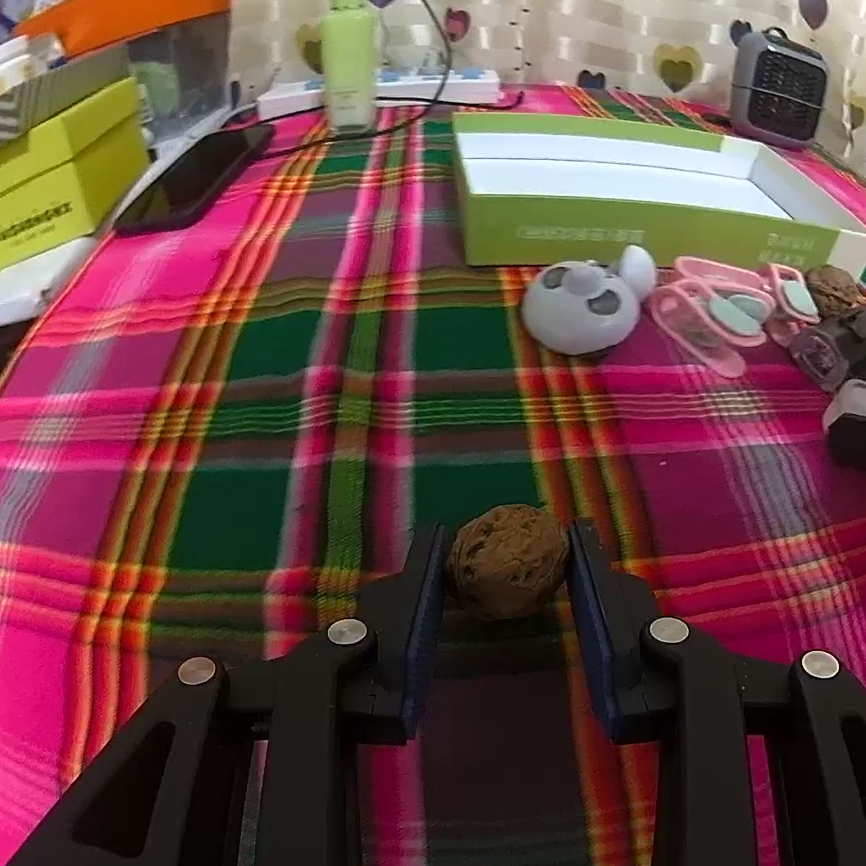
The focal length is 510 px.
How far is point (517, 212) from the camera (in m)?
0.204
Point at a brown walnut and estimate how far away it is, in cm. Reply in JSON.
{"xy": [506, 560], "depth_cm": 10.1}
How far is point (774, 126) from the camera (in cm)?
44.5
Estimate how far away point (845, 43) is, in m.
0.465
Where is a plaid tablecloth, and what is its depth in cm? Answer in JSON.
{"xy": [258, 372], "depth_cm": 17.3}
